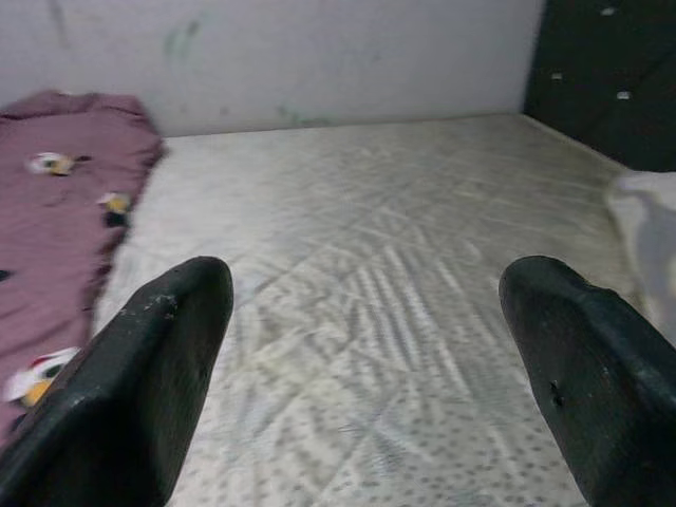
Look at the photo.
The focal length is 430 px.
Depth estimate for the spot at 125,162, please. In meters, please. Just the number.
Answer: 1.059
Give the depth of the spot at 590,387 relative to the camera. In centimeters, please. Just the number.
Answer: 6.8
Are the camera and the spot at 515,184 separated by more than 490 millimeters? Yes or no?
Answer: yes
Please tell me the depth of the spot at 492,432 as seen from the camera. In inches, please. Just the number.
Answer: 19.0
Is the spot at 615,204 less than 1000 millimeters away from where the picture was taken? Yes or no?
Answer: yes
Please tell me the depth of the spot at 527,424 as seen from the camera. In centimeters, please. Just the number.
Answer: 49.0
